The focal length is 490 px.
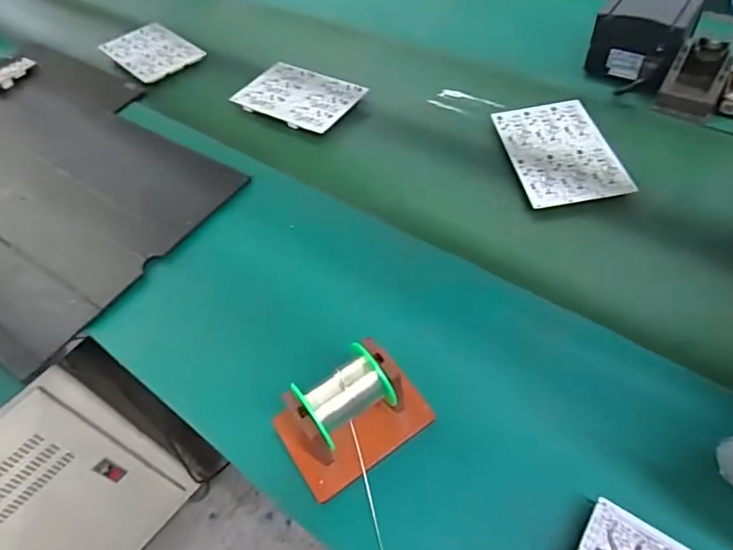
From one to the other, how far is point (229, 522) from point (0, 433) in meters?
0.623

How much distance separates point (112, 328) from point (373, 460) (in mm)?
362

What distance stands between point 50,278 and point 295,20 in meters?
0.743

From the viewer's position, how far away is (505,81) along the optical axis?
0.850 metres

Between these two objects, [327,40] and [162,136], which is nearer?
[162,136]

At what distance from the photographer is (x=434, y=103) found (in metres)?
0.820

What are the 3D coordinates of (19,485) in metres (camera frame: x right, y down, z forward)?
(-0.513, 0.310, 0.723)

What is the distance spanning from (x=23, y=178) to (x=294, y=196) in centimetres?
46.9

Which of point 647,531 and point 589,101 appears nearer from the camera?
point 647,531

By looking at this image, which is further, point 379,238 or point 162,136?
point 162,136

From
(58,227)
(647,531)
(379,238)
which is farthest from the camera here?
(58,227)

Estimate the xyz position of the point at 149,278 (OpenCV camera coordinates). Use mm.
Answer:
(-287, 5, 649)

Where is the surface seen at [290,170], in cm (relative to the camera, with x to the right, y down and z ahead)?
(-12.0, -16.4, 76.4)

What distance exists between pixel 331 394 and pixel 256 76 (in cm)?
69.3

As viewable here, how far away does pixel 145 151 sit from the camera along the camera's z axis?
31.32 inches

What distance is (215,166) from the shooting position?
75.9cm

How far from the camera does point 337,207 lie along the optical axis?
692 millimetres

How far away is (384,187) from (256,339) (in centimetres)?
32.6

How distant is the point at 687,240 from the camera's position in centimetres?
60.1

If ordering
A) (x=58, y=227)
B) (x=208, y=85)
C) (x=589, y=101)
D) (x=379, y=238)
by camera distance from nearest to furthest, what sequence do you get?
1. (x=379, y=238)
2. (x=58, y=227)
3. (x=589, y=101)
4. (x=208, y=85)

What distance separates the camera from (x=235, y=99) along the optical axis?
0.862 metres

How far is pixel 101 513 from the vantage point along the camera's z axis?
0.879 meters

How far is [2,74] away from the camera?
38.61 inches
